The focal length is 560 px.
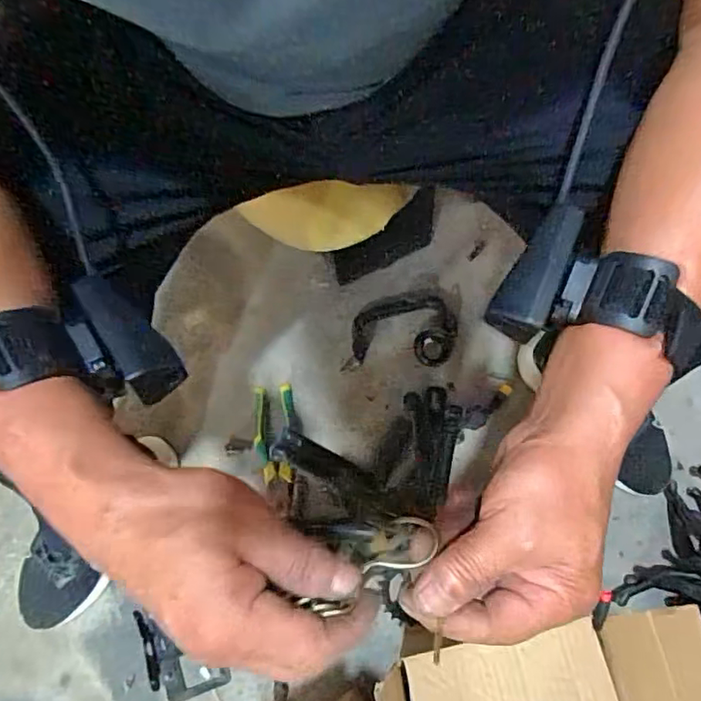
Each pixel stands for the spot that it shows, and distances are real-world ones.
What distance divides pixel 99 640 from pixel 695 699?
0.67 metres

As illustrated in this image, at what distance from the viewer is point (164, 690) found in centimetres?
66.1

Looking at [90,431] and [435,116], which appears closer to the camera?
[90,431]

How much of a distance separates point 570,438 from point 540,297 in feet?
0.26

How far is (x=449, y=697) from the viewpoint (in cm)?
38.6

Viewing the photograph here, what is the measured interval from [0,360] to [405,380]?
22.74 inches

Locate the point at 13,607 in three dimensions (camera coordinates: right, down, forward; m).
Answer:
(-0.426, 0.333, 0.720)

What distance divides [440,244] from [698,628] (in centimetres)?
63.5

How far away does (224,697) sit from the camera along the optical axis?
0.65m

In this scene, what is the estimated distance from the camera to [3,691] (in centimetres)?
68.4

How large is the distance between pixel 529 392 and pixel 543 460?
0.54 m

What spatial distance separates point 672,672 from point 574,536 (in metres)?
0.23

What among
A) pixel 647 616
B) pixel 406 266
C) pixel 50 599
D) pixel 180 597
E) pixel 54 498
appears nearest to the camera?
pixel 180 597

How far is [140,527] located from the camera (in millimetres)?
233

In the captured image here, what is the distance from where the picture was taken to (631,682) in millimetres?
371

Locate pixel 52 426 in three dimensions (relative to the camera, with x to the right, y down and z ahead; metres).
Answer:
(-0.125, 0.035, 0.252)

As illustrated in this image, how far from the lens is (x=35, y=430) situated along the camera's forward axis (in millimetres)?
248

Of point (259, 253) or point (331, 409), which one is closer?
point (331, 409)

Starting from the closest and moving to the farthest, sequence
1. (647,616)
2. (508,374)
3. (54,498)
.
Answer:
(54,498)
(647,616)
(508,374)

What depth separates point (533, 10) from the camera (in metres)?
0.37

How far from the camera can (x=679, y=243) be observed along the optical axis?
264 mm

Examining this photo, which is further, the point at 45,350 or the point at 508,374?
the point at 508,374

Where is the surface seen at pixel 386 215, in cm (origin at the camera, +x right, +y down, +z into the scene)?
(4.4, -13.6, 62.9)
